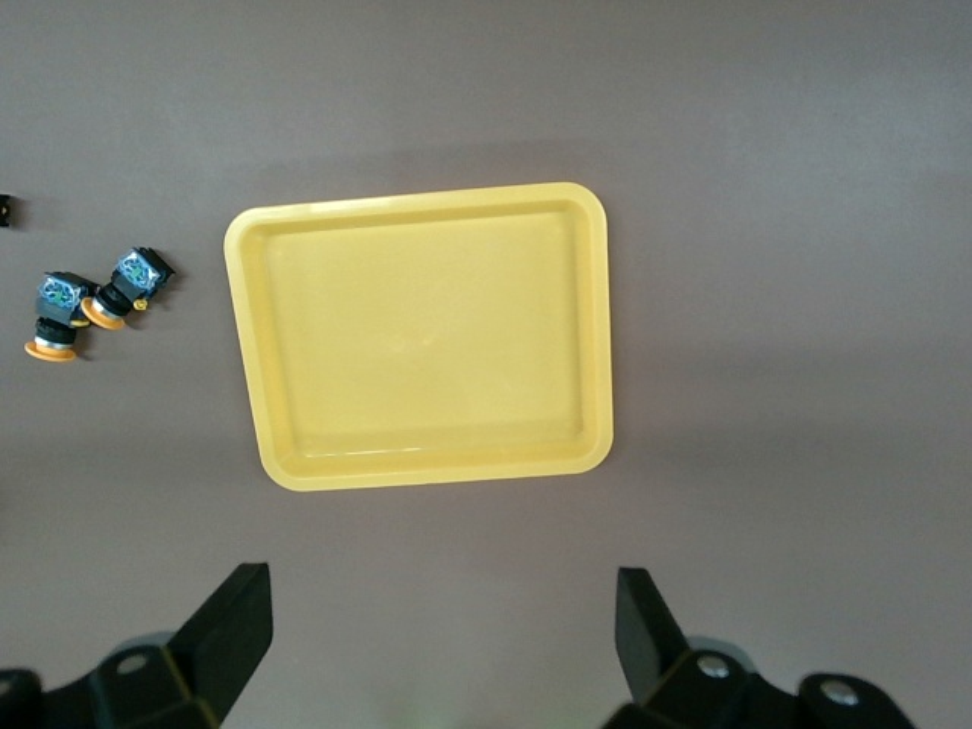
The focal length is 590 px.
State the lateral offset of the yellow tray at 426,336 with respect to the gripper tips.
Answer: Just about 4.5 cm to the left.
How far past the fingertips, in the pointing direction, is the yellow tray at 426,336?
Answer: Close to 39.8 cm.
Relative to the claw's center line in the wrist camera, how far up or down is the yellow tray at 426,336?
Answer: You need 4.3 cm up.
